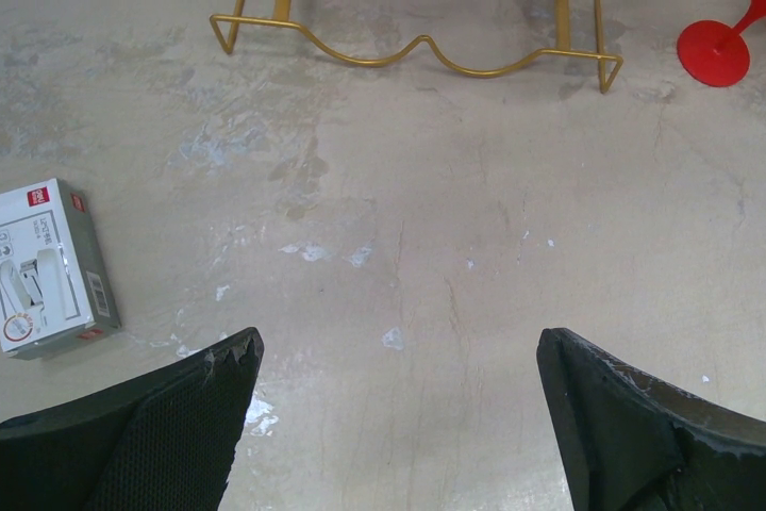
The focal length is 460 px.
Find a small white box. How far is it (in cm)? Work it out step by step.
Pixel: (49, 284)
Opposite edges: (20, 188), (64, 346)
Size in the image = √((64 − 20)² + (346 − 188)²) = 164 px
True size ≈ 11.3 cm
Depth = focal length × true size / size in the image = 460 × 11.3 / 164 = 31.7 cm
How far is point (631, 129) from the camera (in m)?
0.420
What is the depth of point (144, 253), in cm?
34.2
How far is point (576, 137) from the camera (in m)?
0.411
